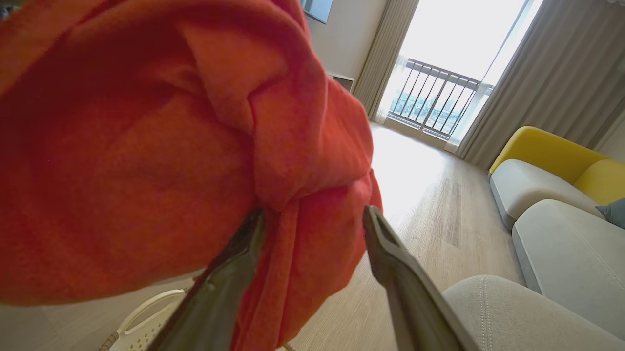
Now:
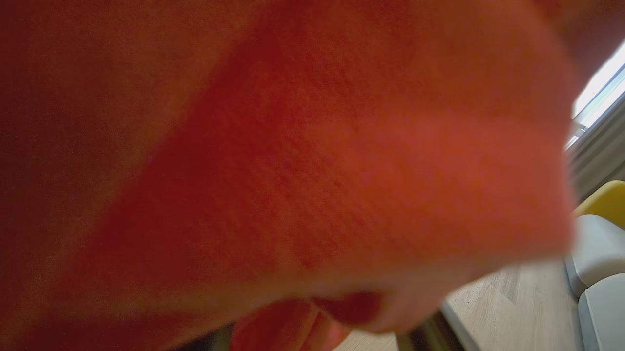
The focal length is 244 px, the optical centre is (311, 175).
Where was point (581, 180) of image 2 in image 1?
[498, 133]
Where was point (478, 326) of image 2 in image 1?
[431, 274]
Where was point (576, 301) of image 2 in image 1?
[510, 234]
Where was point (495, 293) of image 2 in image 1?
[442, 243]
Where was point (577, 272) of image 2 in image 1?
[506, 210]
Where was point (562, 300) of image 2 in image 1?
[499, 236]
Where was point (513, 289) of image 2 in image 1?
[457, 237]
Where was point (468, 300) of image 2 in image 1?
[420, 255]
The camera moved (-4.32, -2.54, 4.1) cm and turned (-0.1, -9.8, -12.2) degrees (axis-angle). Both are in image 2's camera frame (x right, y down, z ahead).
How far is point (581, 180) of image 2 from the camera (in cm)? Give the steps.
In image 1: (498, 133)
Lens distortion: too large to triangulate
Depth by eye ≈ 237.2 cm
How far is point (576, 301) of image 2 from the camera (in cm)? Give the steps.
In image 1: (510, 234)
Lens distortion: too large to triangulate
Depth by eye ≈ 118.2 cm
